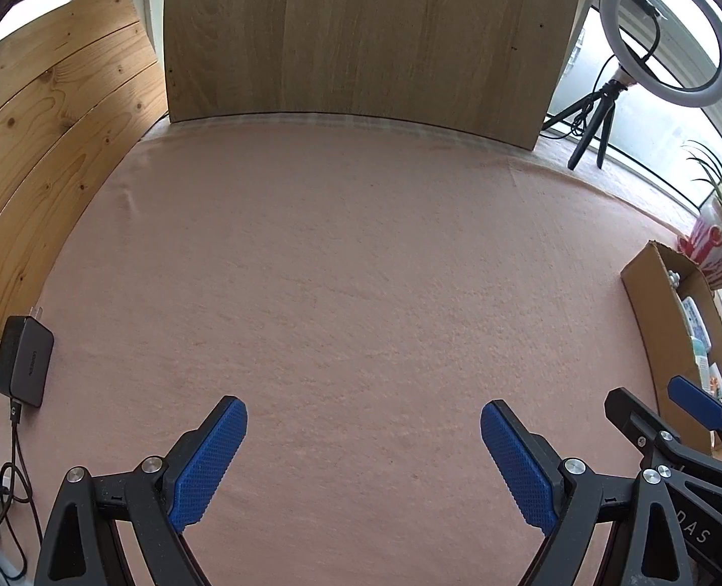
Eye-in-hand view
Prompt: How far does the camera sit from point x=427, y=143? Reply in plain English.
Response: Point x=427, y=143 sits 35.4 centimeters from the camera.

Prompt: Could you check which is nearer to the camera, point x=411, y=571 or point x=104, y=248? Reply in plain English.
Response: The nearer to the camera, of point x=411, y=571 and point x=104, y=248, is point x=411, y=571.

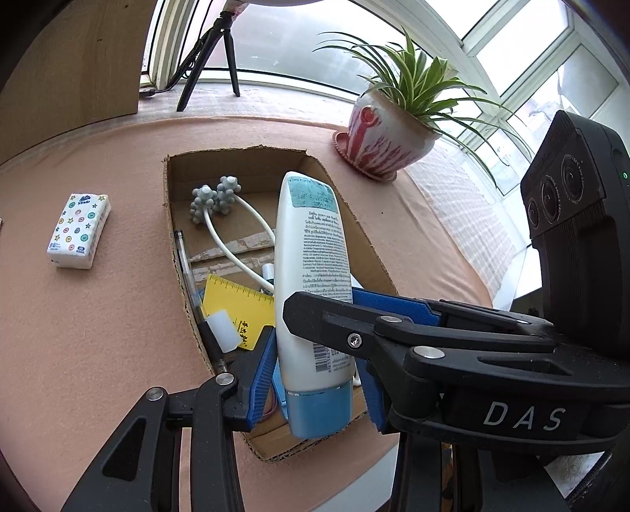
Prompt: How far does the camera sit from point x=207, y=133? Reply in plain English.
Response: Point x=207, y=133 sits 30.8 centimeters from the camera.

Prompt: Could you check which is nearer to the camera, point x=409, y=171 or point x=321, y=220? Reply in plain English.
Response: The nearer to the camera, of point x=409, y=171 and point x=321, y=220, is point x=321, y=220.

